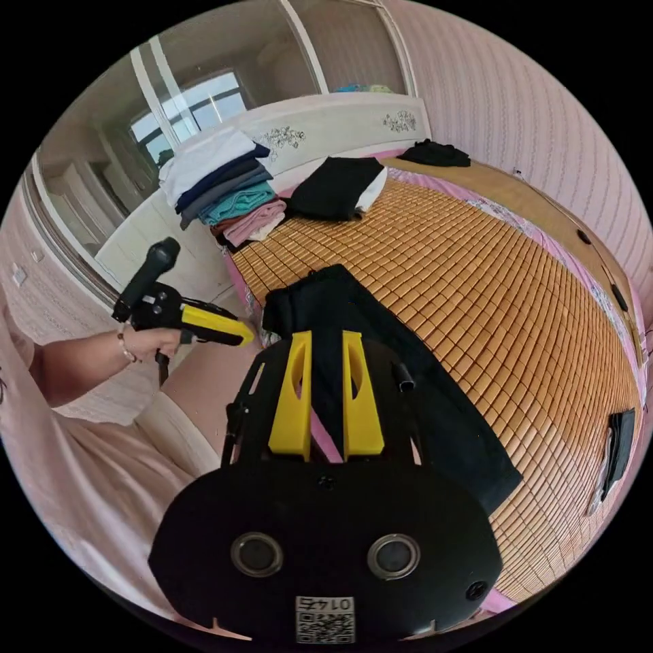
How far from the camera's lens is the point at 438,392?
0.842ft

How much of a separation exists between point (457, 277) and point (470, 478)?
15.00 inches

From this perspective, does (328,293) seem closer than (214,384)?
No

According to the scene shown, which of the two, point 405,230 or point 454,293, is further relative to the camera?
point 405,230

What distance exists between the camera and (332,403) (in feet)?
0.916

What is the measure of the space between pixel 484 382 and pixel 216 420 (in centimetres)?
43.7

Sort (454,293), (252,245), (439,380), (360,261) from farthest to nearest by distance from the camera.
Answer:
(252,245), (360,261), (454,293), (439,380)

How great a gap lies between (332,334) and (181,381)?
0.281 m

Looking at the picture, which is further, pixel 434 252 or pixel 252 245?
pixel 252 245

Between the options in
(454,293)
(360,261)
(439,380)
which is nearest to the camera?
(439,380)

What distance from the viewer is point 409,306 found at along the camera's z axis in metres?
0.342

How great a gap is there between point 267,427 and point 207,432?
10.40 inches

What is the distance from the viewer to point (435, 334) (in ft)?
1.000

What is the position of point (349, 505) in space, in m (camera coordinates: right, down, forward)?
(0.005, 0.045, 0.038)

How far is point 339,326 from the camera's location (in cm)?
34.3

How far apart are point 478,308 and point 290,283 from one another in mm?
416

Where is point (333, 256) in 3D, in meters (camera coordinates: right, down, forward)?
(0.012, -0.194, 0.458)

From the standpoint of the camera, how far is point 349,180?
1.548 ft

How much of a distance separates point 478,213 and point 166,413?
97.6cm

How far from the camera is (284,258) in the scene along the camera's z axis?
1.644 ft

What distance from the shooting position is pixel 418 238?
0.434 m

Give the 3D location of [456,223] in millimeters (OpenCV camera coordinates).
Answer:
(389, -333, 445)

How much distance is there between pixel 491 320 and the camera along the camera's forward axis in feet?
0.956
